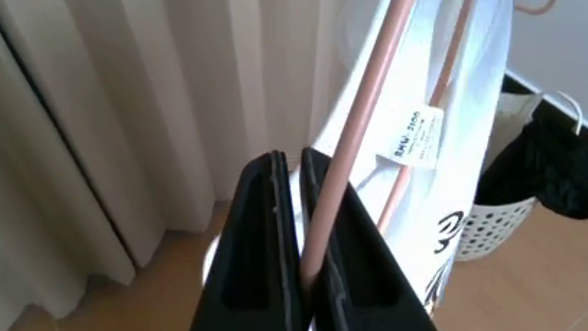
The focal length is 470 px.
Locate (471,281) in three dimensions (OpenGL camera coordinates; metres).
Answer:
(0.487, -0.321, -1.324)

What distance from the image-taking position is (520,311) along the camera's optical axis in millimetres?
1266

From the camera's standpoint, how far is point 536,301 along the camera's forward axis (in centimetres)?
128.5

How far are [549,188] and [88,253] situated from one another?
3.709ft

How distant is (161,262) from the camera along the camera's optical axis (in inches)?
52.98

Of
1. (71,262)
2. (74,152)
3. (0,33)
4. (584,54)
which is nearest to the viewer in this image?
(0,33)

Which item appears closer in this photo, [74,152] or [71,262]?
[74,152]

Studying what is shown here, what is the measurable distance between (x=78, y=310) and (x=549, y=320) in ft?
4.14

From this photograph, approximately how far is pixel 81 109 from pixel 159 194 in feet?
1.31

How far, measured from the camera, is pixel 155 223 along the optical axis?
4.219 ft

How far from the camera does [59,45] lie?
771 millimetres

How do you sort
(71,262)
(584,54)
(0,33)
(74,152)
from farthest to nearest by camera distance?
(584,54) > (71,262) > (74,152) > (0,33)

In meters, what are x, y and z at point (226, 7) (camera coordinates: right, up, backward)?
(-0.134, 0.305, -0.915)

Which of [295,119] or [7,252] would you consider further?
[295,119]

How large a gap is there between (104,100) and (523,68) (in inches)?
63.99

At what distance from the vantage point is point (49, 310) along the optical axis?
1156 mm

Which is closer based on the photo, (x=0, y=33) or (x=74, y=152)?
(x=0, y=33)

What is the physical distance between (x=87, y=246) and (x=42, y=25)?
0.61 m

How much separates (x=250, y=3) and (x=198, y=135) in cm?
34.7

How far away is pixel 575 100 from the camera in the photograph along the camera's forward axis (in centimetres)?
176.7

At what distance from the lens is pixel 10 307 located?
1.16 meters

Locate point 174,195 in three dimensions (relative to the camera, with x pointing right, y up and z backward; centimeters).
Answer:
(-32.2, -8.0, -122.6)

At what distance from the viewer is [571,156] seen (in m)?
1.09
